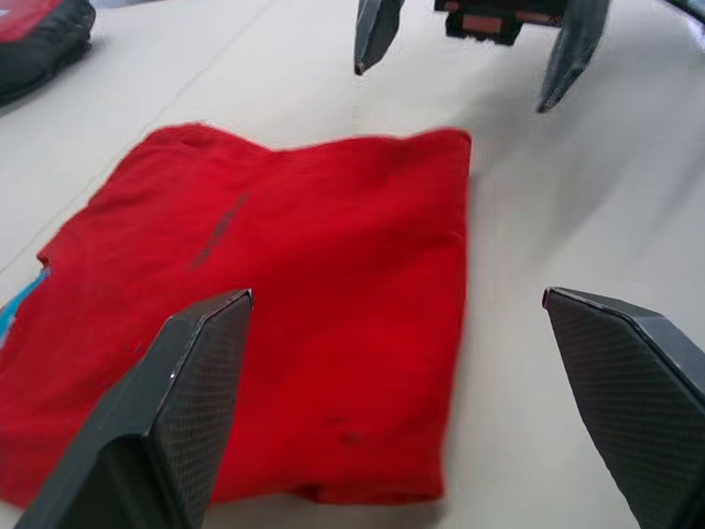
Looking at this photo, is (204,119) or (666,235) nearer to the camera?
(666,235)

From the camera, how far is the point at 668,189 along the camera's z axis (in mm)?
189

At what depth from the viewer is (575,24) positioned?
15.7 centimetres

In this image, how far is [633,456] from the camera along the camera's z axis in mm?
71

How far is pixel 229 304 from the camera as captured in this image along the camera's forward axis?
0.284ft

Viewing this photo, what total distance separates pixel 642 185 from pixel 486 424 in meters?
0.137

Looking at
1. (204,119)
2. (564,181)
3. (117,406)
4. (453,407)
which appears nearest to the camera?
(117,406)

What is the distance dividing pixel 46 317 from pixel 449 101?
265 mm

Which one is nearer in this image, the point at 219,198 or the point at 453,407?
the point at 453,407

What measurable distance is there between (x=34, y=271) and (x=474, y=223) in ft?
0.884

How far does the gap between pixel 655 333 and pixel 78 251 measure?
0.915 ft

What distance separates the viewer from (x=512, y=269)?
0.178 m

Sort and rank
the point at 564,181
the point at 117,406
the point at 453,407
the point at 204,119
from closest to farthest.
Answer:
the point at 117,406
the point at 453,407
the point at 564,181
the point at 204,119

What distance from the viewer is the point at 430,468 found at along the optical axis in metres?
0.129

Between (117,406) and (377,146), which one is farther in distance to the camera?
(377,146)

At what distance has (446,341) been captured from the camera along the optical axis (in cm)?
15.7

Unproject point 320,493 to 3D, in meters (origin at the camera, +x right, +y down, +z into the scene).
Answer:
(-0.010, 0.068, 0.127)

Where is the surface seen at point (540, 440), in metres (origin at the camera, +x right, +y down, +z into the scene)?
(0.057, 0.054, 0.130)

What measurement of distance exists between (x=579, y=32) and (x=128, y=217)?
251 millimetres

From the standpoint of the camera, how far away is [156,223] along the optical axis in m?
0.252

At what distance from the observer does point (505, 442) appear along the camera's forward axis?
13.2 centimetres

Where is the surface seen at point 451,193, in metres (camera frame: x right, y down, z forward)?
(0.047, -0.033, 0.206)

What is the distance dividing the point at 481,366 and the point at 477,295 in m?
0.032
